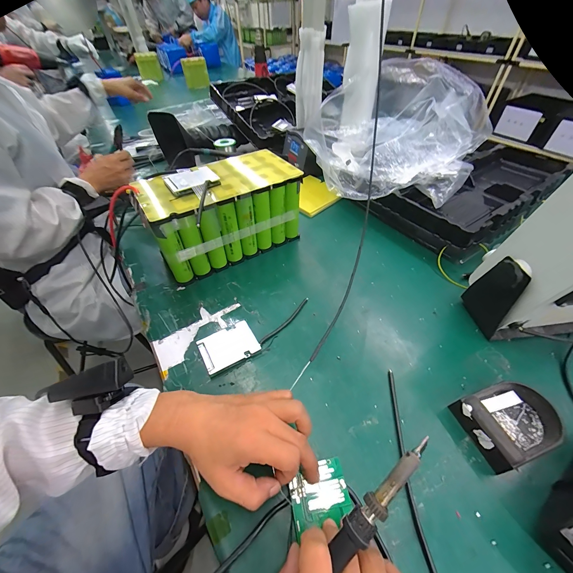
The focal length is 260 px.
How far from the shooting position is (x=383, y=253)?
1.775 ft

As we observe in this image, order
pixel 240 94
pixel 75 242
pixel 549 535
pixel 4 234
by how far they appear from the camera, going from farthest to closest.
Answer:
1. pixel 240 94
2. pixel 75 242
3. pixel 4 234
4. pixel 549 535

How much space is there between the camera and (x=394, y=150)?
1.778 ft

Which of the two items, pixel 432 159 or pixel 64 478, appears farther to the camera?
pixel 432 159

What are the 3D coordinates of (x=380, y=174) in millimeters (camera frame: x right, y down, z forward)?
(199, -237, 550)

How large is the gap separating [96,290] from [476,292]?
0.838 m

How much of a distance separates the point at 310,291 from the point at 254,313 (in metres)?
0.108

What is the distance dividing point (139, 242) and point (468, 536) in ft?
2.174

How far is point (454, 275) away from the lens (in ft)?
1.610

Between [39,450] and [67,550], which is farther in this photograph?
[67,550]

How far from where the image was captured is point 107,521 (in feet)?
1.325

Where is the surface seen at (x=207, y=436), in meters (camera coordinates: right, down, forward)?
(-0.076, 0.145, 0.252)

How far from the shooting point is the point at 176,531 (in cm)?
59.8

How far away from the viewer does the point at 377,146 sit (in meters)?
0.555

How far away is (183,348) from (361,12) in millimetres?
695

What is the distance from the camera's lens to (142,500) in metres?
0.447

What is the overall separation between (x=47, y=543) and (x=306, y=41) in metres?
1.115

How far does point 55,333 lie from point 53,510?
45.7 cm

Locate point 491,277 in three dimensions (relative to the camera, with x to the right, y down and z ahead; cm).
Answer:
(29.3, -1.3, 37.0)

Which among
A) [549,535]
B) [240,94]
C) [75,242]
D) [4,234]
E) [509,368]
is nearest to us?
[549,535]

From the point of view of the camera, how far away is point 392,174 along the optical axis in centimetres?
54.3

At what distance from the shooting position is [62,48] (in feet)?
3.540

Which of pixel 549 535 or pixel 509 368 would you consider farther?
pixel 509 368
